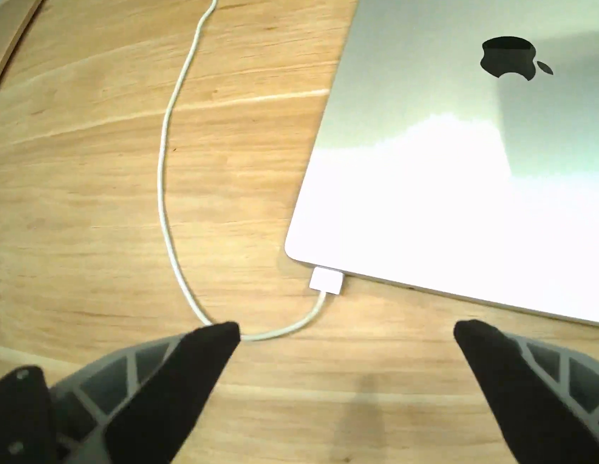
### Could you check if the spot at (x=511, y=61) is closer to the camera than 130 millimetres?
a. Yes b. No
b

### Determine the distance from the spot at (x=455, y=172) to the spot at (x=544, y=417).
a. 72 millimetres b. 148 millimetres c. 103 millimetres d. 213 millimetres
b

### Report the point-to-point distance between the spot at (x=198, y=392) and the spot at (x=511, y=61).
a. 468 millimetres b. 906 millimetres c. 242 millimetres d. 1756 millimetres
c

